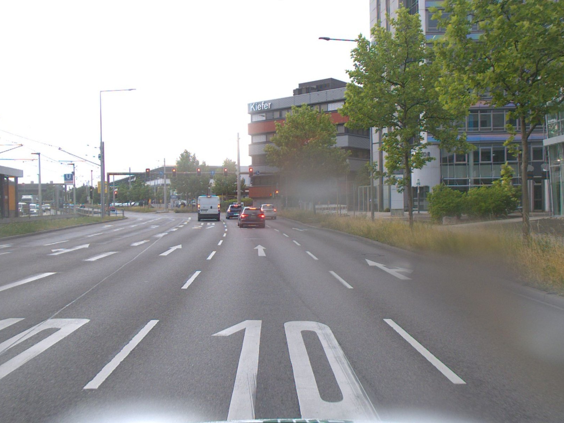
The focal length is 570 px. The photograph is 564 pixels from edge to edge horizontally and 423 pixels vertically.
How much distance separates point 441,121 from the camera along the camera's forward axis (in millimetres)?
26550

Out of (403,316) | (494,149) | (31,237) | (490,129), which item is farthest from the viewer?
(494,149)

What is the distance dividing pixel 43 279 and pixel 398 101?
16560mm

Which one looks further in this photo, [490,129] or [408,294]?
[490,129]

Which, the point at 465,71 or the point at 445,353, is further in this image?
the point at 465,71

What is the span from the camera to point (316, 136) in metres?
52.0

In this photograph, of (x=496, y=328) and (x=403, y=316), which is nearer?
(x=496, y=328)

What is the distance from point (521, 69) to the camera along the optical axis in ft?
41.4

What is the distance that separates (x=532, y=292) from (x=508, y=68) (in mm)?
5865

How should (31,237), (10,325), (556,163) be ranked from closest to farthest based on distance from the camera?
(10,325)
(31,237)
(556,163)

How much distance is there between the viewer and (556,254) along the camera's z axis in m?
12.7

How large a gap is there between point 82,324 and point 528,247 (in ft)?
35.6

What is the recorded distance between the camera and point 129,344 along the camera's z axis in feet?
21.3

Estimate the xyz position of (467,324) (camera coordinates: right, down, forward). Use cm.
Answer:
(257, 149, 791)

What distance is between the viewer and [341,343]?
22.3ft

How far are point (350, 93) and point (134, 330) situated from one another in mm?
21108

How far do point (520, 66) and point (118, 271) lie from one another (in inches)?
406

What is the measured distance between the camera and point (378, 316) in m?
8.41

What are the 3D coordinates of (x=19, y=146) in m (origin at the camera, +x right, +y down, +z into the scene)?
(-25.20, -5.95, 54.45)

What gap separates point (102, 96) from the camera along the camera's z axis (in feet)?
169

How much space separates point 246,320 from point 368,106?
18.2 m

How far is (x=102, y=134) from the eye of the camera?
51.5 meters

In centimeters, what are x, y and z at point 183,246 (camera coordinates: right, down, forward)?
(-383, 131, 2211)
